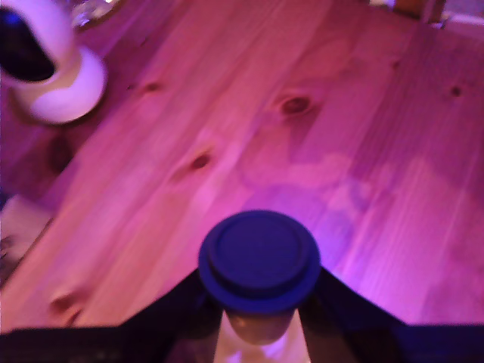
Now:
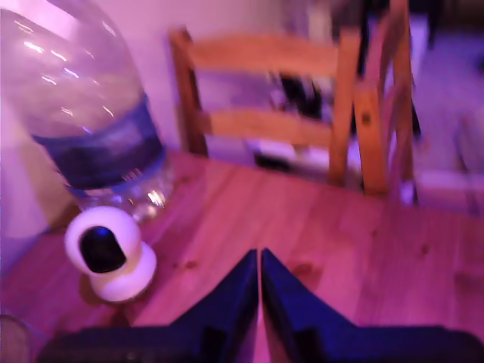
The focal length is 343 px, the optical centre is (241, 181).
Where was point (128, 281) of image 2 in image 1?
[66, 98]
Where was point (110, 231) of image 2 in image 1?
[21, 17]
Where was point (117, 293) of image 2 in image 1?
[54, 112]
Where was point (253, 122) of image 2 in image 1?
out of view
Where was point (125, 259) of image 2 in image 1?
[56, 67]
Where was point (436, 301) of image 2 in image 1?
[455, 153]
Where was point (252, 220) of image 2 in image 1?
[237, 36]
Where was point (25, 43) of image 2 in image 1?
out of view
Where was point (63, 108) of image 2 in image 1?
out of view
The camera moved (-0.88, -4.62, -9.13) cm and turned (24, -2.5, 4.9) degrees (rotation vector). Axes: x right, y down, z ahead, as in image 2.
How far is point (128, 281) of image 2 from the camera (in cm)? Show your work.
Match in image 1: (66, 98)
Lens distortion: small
Corrected for the turn = (66, 98) rotated by (-24, 2.5, -4.9) degrees = (85, 258)
Parallax in x = 85 - 128 = -43 px
Pixels from centre = 85 - 241 = -156 px
Depth = (focal length · move right - pixels from centre · move ahead) / parallax = (343 · (-0.88) - (-156) · (-9.13)) / (-43) = (-301.84 - 1424.28) / (-43) = -1726.12 / (-43) = 40.1 cm
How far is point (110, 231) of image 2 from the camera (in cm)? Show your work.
Match in image 1: (21, 17)
Lens distortion: small
Corrected for the turn = (21, 17) rotated by (-24, 2.5, -4.9) degrees = (54, 190)
Parallax in x = 54 - 110 = -56 px
Pixels from centre = 54 - 241 = -187 px
Depth = (focal length · move right - pixels from centre · move ahead) / parallax = (343 · (-0.88) - (-187) · (-9.13)) / (-56) = (-301.84 - 1707.31) / (-56) = -2009.15 / (-56) = 35.9 cm
